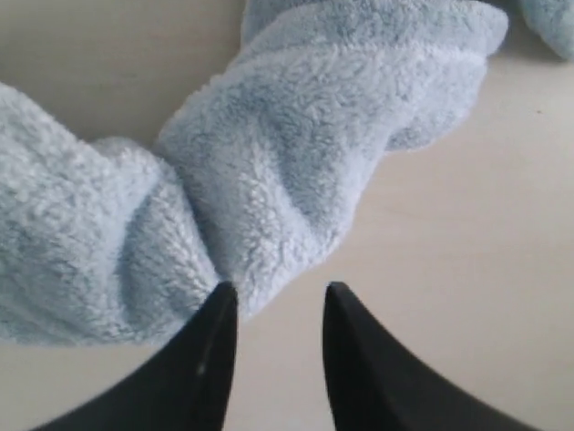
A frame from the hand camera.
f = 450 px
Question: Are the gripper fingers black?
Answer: Yes, they're black.

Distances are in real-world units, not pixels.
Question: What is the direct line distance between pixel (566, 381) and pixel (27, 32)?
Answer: about 371 mm

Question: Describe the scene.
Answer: A fluffy, light blue cloth that looks like a towel lies crumpled across a pale, flat surface. Two dark gripper fingers reach in from the bottom edge, with the left one close to the cloth.

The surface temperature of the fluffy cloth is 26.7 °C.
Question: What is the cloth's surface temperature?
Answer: The cloth's surface temperature is 26.7 °C.

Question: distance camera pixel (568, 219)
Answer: about 273 mm

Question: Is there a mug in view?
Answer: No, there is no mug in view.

